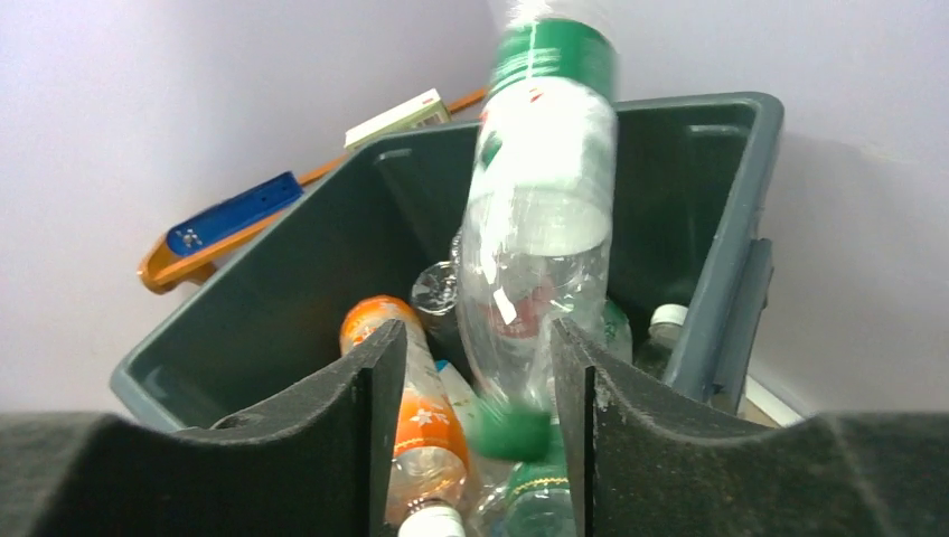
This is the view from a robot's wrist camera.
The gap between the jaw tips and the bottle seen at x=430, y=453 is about 12.7 cm.
